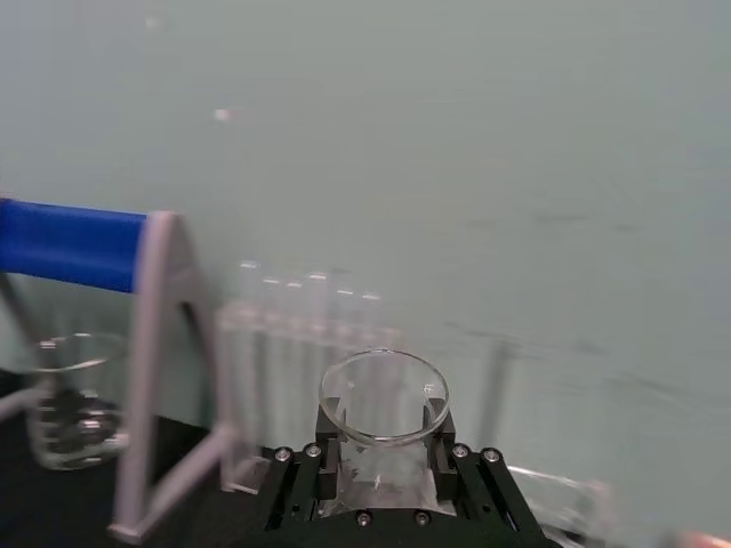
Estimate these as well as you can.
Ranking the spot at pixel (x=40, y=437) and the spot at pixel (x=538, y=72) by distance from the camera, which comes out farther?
the spot at pixel (x=40, y=437)
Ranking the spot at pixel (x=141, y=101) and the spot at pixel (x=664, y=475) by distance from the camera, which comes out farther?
the spot at pixel (x=141, y=101)
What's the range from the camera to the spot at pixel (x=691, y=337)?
0.341 metres
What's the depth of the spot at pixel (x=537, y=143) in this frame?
0.346 metres
